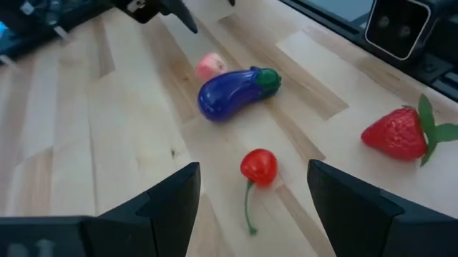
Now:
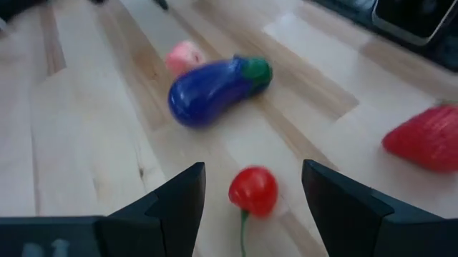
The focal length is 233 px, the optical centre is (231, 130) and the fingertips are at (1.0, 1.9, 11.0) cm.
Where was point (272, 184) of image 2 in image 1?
[273, 163]
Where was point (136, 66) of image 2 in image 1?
[171, 72]
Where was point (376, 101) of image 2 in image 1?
[362, 105]
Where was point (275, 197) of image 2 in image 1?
[274, 172]
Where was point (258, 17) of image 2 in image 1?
[273, 35]
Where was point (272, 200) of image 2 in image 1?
[272, 175]
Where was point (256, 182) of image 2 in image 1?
[261, 160]
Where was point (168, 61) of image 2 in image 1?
[198, 68]
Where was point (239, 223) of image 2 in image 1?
[245, 189]
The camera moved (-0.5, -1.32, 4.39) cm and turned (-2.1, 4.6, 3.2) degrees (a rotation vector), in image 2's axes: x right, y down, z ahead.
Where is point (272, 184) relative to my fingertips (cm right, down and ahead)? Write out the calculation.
Same point in image 1: (273, 163)
Lens distortion: small
Corrected for the turn = (273, 163) rotated by (2.1, -4.6, -3.2) degrees = (255, 152)
Shift in y = 152 - 184 = -32 px
Pixels from centre = 152 - 130 = 22 px
Depth = (focal length * move down - pixels from centre * move ahead) / shift = (233 * (-1.32) - 22 * 4.39) / (-32) = (-307.56 - 96.58) / (-32) = -404.14 / (-32) = 12.6 cm
Right of the camera = (x - centre x) * depth / focal length = (272 - 231) * 12.6 / 233 = 2.2 cm
Down from the camera = (y - centre y) * depth / focal length = (184 - 130) * 12.6 / 233 = 2.9 cm
From the fingertips = (right, down, depth) - fingertips = (2.2, 2.9, 12.6) - (1.0, 1.9, 11.0) = (1.2, 1.0, 1.6) cm
Between the fingers? maybe
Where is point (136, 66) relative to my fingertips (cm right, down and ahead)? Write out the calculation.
Same point in image 1: (171, 72)
Lens distortion: small, but the parallax is too slight for a reliable depth
Depth: about 22.9 cm
Right of the camera = (x - centre x) * depth / focal length = (136 - 231) * 22.9 / 233 = -9.3 cm
Down from the camera = (y - centre y) * depth / focal length = (66 - 130) * 22.9 / 233 = -6.3 cm
From the fingertips = (right, down, depth) - fingertips = (-9.3, -6.3, 22.9) - (1.0, 1.9, 11.0) = (-10.3, -8.2, 11.9) cm
Between the fingers? no
